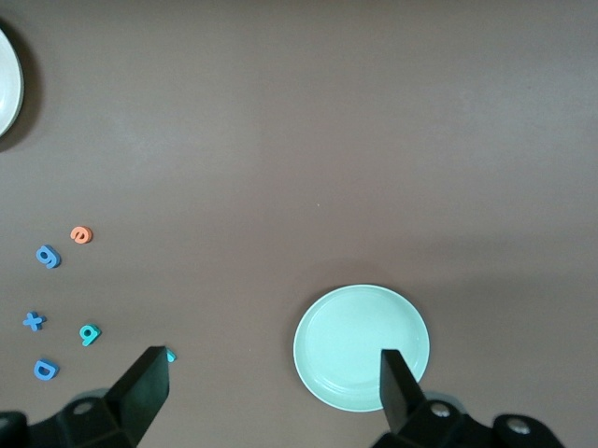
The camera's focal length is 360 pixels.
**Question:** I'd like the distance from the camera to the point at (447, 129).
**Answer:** Looks like 50.5 cm.

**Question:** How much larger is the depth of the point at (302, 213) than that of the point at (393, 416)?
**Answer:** I'd say 39.8 cm.

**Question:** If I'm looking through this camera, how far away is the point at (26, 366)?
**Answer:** 56.8 cm from the camera.

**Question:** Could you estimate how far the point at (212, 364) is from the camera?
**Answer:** 56.2 cm or so.

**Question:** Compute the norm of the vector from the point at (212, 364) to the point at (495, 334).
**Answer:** Somewhere around 43.6 cm.

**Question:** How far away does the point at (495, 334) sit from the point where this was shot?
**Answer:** It's 54.3 cm away.

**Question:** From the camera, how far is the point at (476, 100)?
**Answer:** 49.8 cm or so.

